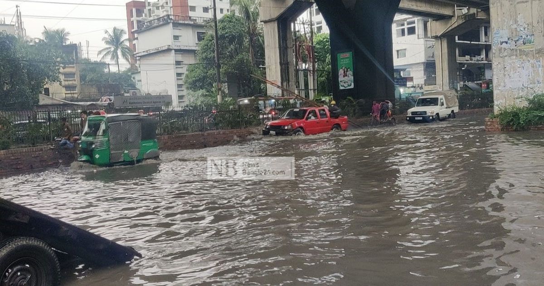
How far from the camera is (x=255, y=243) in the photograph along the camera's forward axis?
19.7 ft

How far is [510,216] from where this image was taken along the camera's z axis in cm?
641

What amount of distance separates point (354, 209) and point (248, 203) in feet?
6.21

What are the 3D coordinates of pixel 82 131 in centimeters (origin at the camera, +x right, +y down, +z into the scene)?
(-609, -36, 1581)

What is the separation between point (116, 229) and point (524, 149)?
1066 cm

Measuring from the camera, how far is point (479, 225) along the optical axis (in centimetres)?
614

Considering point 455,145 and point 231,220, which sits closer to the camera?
point 231,220

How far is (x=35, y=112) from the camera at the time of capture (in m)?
17.2

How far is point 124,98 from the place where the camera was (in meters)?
20.1

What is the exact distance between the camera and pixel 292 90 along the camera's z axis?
3462 cm

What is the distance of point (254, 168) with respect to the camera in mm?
13266

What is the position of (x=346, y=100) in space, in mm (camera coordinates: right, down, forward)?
(4850, -2786, 32031)

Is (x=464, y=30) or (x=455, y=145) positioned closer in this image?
(x=455, y=145)

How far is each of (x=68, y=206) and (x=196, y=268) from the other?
4844mm

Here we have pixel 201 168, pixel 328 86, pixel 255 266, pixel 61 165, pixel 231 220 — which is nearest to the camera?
pixel 255 266

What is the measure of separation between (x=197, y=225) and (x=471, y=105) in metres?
41.2

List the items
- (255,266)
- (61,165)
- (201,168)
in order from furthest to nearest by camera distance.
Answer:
1. (61,165)
2. (201,168)
3. (255,266)

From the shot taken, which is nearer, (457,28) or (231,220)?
(231,220)

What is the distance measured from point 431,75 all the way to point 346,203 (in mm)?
63191

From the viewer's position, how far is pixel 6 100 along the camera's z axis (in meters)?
32.3

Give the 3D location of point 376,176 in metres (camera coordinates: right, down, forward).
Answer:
(2.25, 0.72, 10.55)

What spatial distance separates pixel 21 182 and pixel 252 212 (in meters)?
8.44

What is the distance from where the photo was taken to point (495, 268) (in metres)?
4.61
